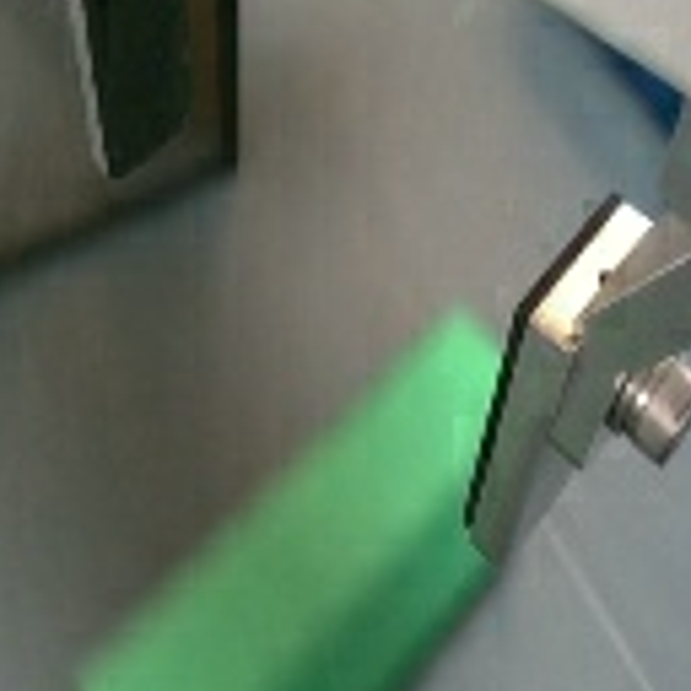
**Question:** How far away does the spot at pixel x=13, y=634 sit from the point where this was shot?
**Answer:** About 177mm.

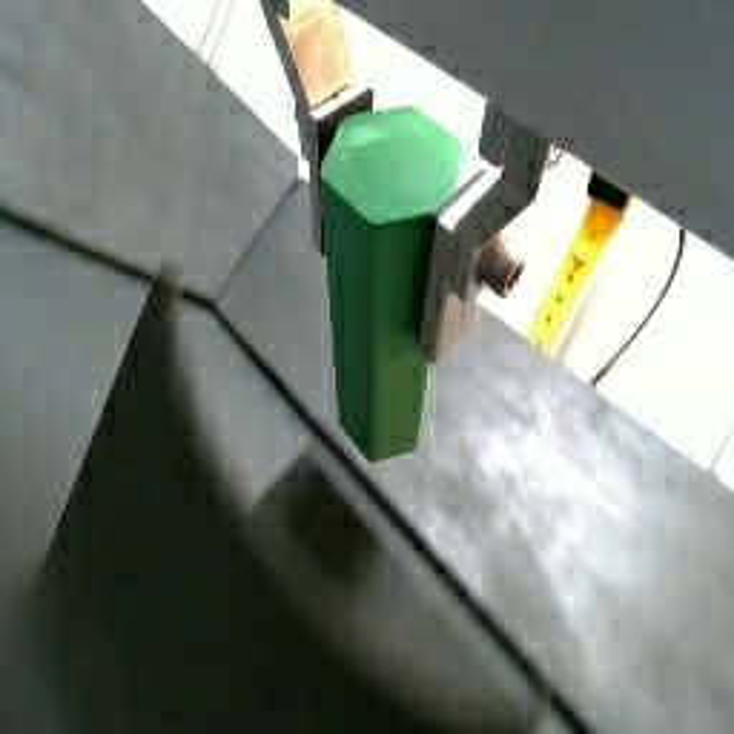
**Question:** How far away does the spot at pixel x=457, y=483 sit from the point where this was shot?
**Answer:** About 334mm.

